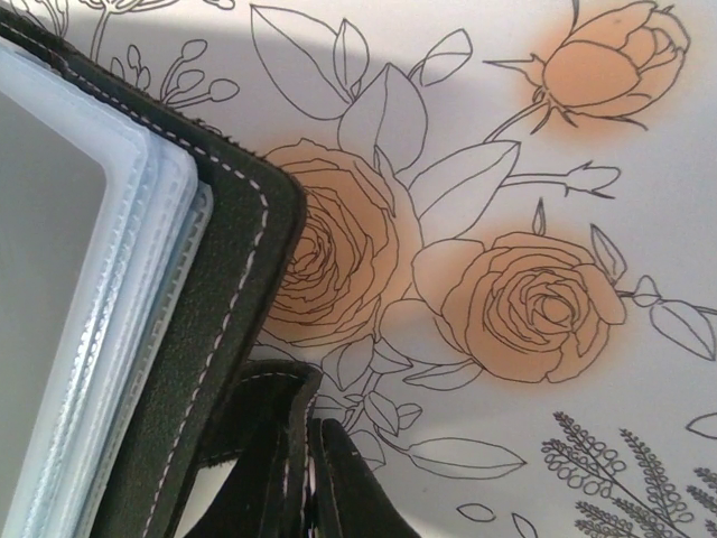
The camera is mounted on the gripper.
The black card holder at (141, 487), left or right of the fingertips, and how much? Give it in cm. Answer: left 2.6
